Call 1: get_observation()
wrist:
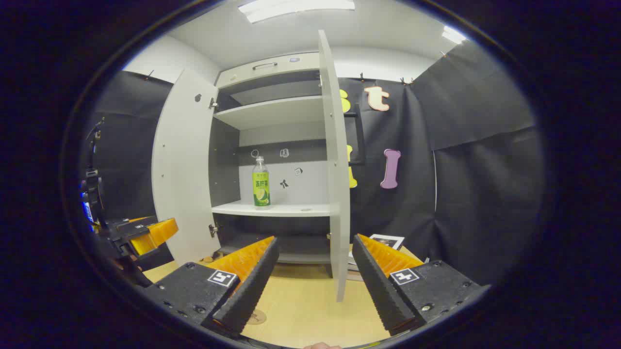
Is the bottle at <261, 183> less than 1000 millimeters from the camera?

Yes

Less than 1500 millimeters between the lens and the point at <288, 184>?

Yes

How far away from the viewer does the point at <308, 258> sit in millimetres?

570 millimeters

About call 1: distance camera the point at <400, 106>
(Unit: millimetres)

902 millimeters

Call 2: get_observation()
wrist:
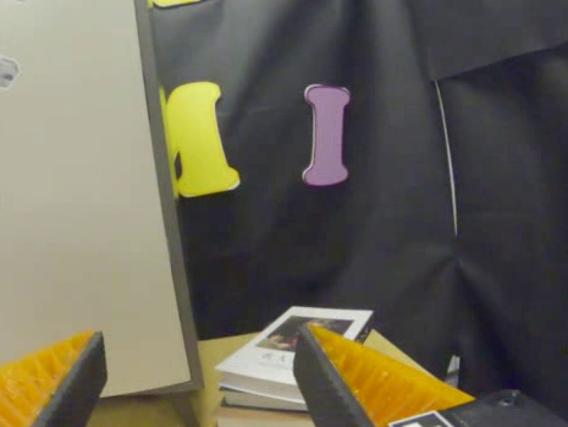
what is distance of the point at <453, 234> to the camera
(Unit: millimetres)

1068 millimeters

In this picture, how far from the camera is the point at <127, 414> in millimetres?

567 millimeters

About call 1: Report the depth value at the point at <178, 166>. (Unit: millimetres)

360 millimeters

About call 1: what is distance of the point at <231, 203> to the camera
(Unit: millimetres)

642 millimeters

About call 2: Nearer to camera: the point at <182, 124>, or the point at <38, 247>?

The point at <38, 247>

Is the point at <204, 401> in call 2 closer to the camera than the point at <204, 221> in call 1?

No

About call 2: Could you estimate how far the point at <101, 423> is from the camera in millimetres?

528 millimeters

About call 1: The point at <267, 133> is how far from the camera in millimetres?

739 millimeters

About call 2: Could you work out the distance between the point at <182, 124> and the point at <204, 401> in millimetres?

675 millimeters

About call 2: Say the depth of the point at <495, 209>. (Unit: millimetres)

912 millimeters

